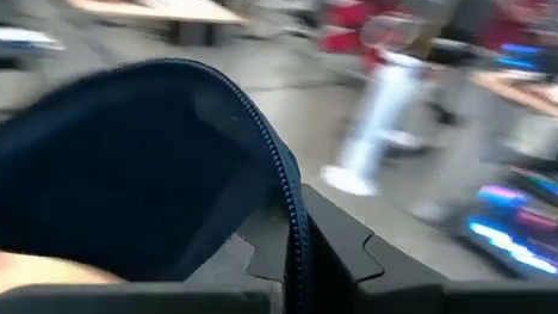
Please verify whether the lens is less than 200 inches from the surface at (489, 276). yes
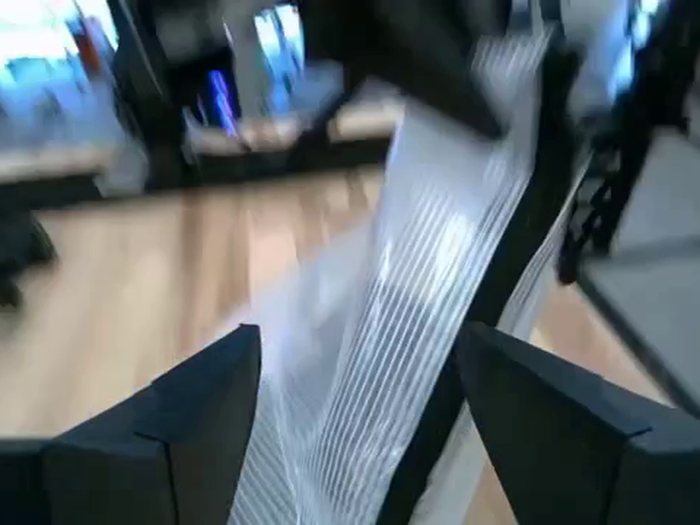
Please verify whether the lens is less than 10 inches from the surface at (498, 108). yes
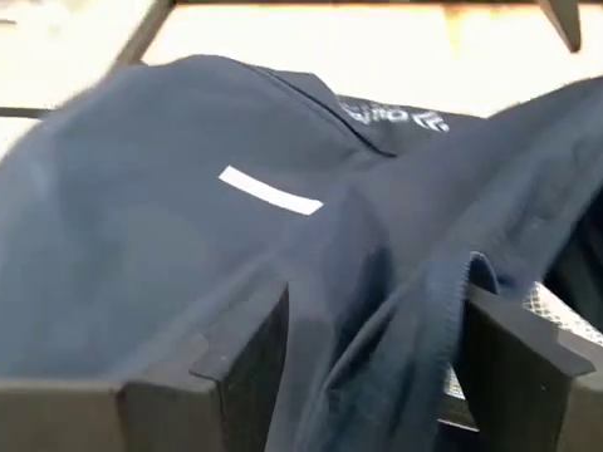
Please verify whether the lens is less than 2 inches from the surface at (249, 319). no
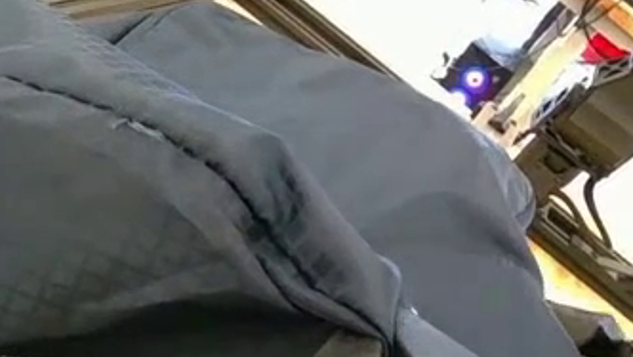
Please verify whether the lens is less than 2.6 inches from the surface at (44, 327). no
